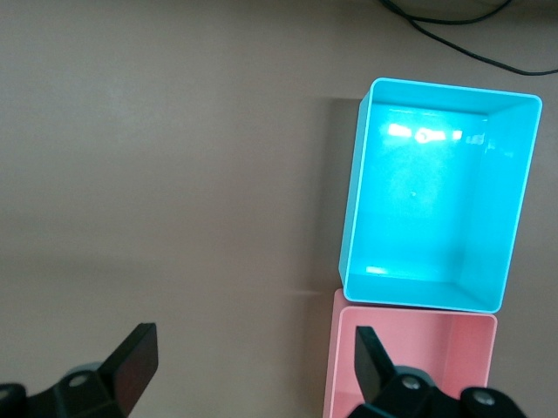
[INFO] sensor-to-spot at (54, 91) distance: 55cm
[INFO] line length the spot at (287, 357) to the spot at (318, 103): 46cm
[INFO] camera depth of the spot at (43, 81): 55cm
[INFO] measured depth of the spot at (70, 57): 55cm
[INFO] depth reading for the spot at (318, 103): 56cm
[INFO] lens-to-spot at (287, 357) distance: 62cm
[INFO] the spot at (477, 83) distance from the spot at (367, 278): 38cm
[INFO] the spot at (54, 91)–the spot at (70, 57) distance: 6cm
